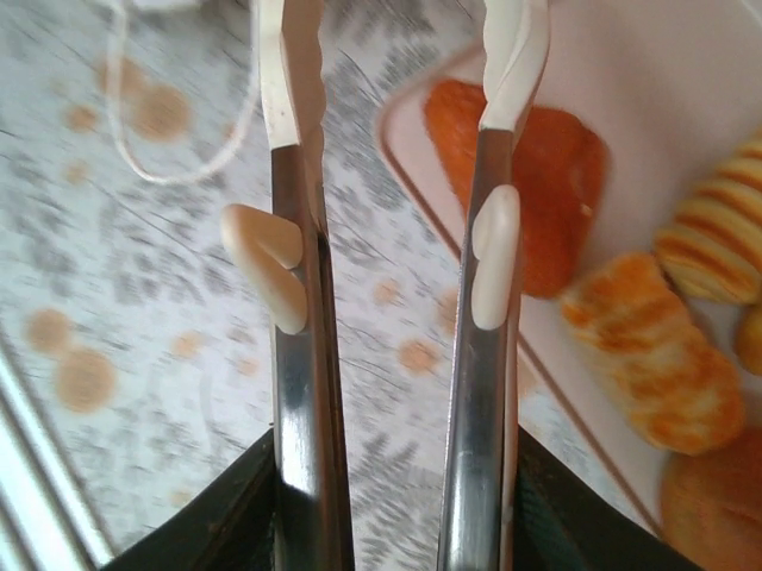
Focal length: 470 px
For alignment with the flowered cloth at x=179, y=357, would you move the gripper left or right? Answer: For the flowered cloth at x=179, y=357, it's left.
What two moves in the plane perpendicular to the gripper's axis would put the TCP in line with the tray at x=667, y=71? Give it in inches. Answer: The sideways and vertical offset from the gripper's axis to the tray at x=667, y=71 is 7.3 in to the right and 2.5 in up.
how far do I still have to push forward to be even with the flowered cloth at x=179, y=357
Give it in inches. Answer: The flowered cloth at x=179, y=357 is 6.6 in ahead.
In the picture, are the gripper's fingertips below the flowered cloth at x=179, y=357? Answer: Yes.
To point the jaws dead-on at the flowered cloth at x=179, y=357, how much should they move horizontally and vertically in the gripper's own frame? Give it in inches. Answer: Move the gripper 5.1 in to the left and 3.8 in down.
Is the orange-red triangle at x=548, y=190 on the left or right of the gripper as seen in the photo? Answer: Right, no doubt.
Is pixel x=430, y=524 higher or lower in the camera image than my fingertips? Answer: Pixel x=430, y=524 is lower in the camera image.
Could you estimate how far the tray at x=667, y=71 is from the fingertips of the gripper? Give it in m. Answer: Looks like 0.328 m.
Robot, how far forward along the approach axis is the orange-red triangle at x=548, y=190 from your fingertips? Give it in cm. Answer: Looks like 18.2 cm.
